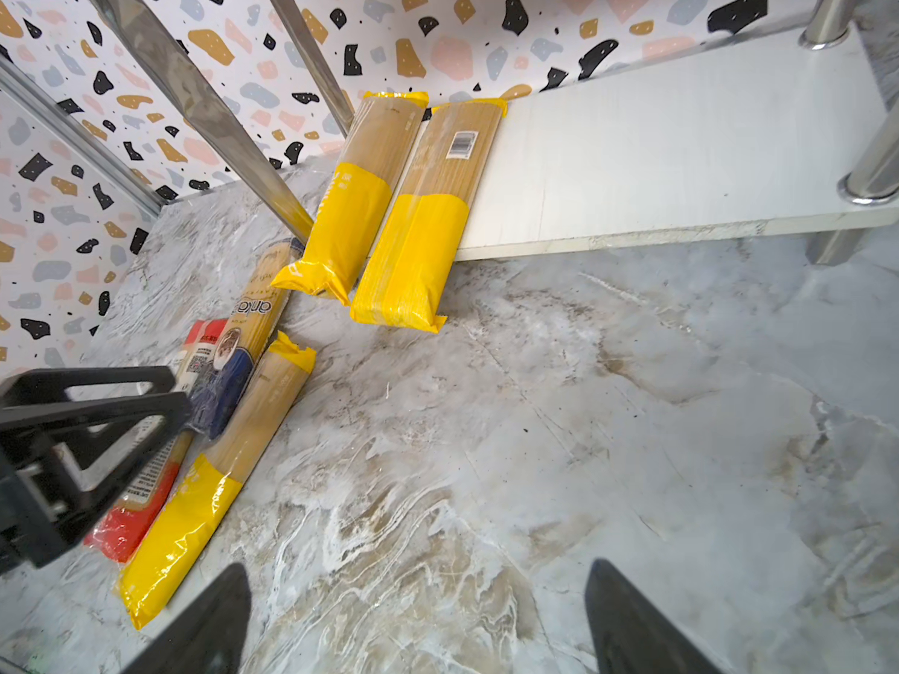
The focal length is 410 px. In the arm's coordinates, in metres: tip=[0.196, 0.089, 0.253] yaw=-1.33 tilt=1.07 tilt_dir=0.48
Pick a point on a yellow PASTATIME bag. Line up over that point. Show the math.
Yellow PASTATIME bag: pixel (191, 516)
Where the gripper would land: (550, 604)
Error right in the picture ≈ -0.337 m
Error up in the picture ≈ 0.077 m
Picture right, in the arm's axes = (cos(yaw), sin(yaw)) = (cos(-1.33), sin(-1.33)) = (0.238, -0.971)
Picture up, in the arm's axes = (-sin(yaw), cos(yaw)) = (0.971, 0.238)
Move = error right × picture right + error up × picture up = -0.337 × (0.238, -0.971) + 0.077 × (0.971, 0.238) = (-0.005, 0.346) m
New position = tip + move = (0.196, 0.089) + (-0.005, 0.346) = (0.191, 0.435) m
Length of the move = √((-0.005)² + 0.346²) = 0.346 m
Lined up to begin with (within 0.02 m)? 0.346 ≥ 0.02, so no
